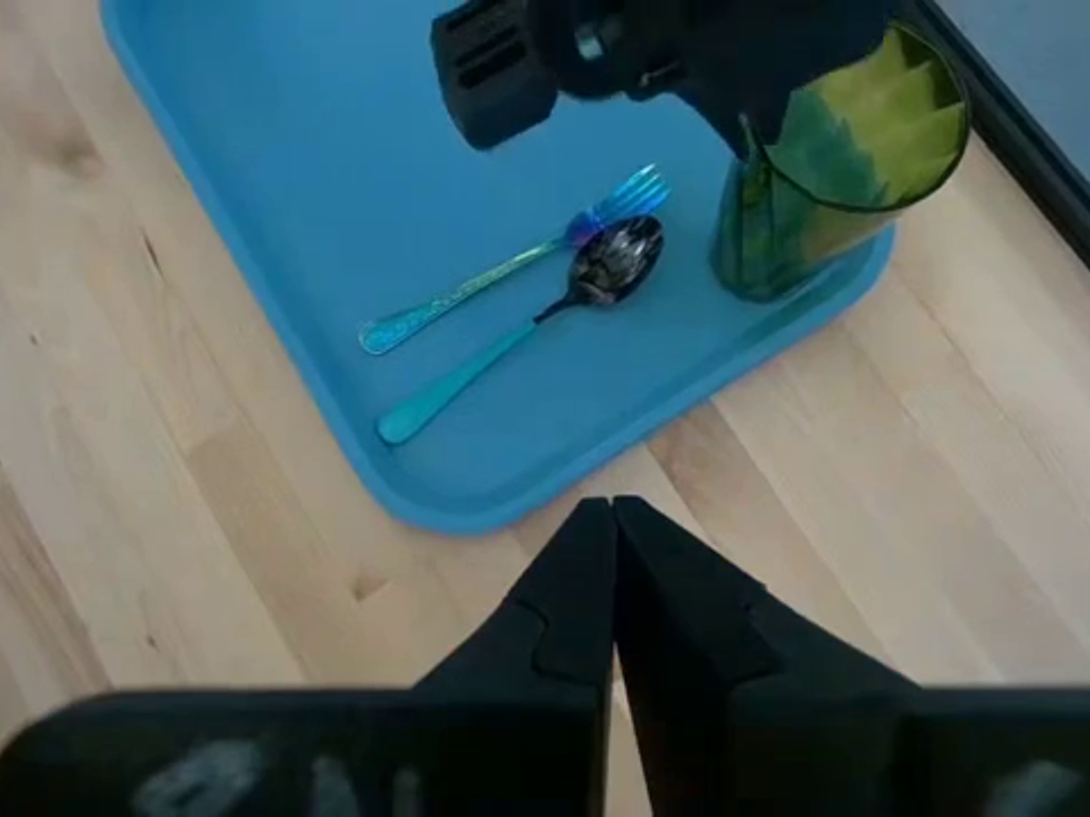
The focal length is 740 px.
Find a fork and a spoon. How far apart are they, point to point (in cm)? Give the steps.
Fork: pixel (639, 194), depth ≈ 45.2 cm
Spoon: pixel (614, 262), depth ≈ 43.6 cm
Gap in the image plane ≈ 4.8 cm
Depth gap = 45.2 - 43.6 = 1.6 cm
Straight-line distance = √(gap in the image plane² + depth gap²) = √(4.8² + 1.6²) = 5.1 cm
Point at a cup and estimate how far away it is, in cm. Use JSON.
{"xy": [866, 150], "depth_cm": 32.7}
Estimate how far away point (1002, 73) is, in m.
0.464
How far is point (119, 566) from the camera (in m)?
0.426
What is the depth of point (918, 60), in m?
0.305
